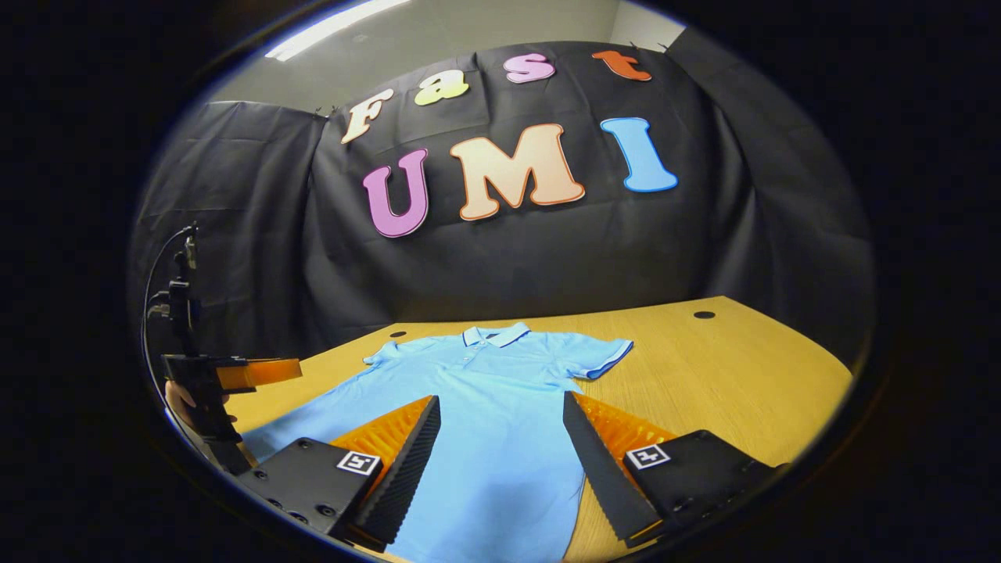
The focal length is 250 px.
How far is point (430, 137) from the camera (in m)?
0.69
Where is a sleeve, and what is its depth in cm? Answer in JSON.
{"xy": [589, 354], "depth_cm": 39.6}
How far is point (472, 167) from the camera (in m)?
0.67
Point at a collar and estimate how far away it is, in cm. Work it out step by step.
Position in the image: (516, 331)
Edge pixels: (463, 338), (525, 333)
Span in the image = √((525 - 463)² + (338 - 333)²) = 62 px
Physical span ≈ 15.0 cm
Depth = focal length · physical span / span in the image = 250 · 15.0 / 62 = 60.5 cm
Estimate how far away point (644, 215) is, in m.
0.57
